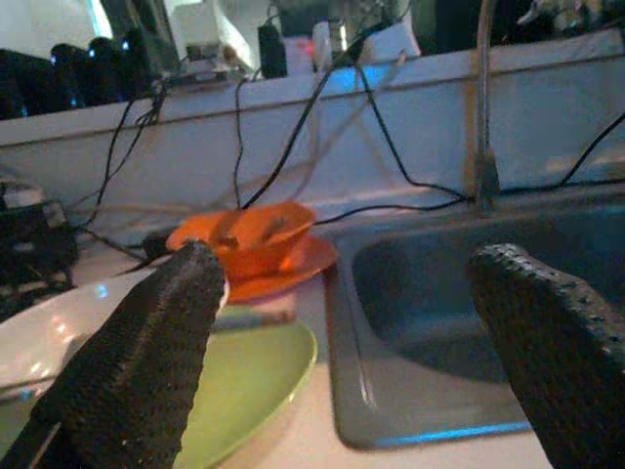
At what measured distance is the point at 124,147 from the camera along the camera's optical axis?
614 millimetres

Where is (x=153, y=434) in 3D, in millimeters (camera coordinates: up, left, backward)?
(-34, 27, -66)

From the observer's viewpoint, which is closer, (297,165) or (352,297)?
(352,297)

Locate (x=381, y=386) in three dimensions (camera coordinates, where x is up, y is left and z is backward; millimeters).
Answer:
(-101, -45, -260)

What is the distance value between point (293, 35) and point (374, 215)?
0.310 meters

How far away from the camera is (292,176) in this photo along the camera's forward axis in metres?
0.624

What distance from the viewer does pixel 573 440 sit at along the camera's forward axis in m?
0.065

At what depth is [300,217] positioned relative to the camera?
523 mm

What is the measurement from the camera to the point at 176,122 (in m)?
0.599

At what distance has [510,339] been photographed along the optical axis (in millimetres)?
84

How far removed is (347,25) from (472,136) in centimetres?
25.8

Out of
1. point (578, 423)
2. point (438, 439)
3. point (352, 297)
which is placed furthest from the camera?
point (352, 297)

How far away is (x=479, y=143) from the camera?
0.574 m

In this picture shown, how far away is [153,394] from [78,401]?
0.013 m

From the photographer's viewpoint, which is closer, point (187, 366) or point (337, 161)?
point (187, 366)

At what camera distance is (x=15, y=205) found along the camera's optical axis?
570 millimetres

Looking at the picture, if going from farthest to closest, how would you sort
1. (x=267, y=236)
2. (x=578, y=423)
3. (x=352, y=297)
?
1. (x=267, y=236)
2. (x=352, y=297)
3. (x=578, y=423)

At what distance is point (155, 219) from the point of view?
64.2 cm

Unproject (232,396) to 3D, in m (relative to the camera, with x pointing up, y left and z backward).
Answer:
(-0.107, 0.053, -0.258)

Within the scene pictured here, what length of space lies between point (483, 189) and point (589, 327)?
55.6cm

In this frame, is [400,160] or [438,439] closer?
[438,439]

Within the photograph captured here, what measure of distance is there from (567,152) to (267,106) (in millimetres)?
484

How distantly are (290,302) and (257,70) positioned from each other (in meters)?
0.415
